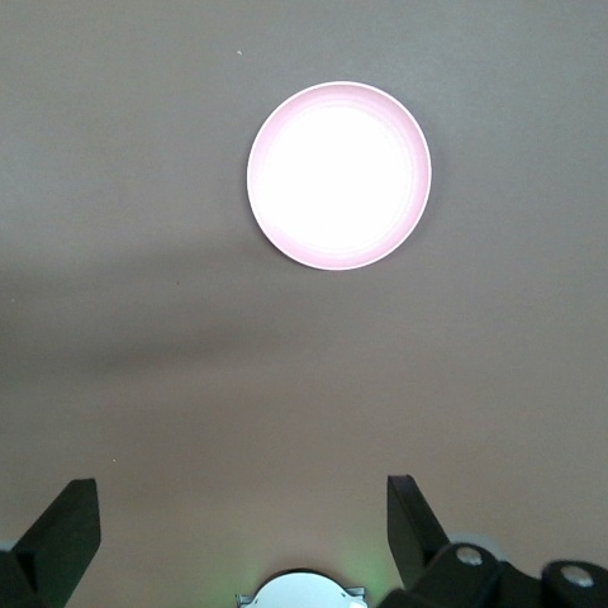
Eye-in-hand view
How far forward along the gripper's axis does the pink plate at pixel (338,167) sit relative to the gripper's fingertips? (in m) -> around 0.389 m
How big is the sideways gap from the hand to the pink plate, and which way? (in m) -> right by 0.083 m
